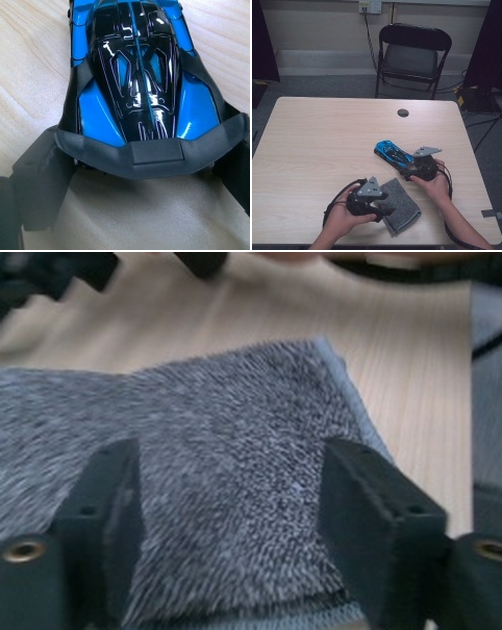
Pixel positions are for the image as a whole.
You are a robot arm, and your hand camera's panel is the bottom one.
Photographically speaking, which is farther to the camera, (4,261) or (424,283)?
(424,283)

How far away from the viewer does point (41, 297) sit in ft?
0.692

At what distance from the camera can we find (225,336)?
0.732 ft

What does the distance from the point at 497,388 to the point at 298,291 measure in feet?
4.125

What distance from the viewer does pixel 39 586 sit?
58 mm

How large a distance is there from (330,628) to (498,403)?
52.25 inches

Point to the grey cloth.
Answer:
(195, 466)

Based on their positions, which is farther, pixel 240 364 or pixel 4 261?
pixel 240 364

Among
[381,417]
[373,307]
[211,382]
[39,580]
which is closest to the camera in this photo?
[39,580]

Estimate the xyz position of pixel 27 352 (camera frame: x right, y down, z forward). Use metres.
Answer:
(-0.102, -0.041, 0.189)

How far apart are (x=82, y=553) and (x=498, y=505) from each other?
0.961ft

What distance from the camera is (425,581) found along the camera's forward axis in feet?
0.248

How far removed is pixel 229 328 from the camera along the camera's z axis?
8.94 inches

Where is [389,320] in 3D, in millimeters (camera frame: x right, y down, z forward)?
(76, -67, 259)

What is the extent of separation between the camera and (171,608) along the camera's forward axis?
11.5 centimetres

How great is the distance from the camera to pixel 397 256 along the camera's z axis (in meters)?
0.225

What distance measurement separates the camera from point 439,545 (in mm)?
74

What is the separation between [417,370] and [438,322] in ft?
0.159
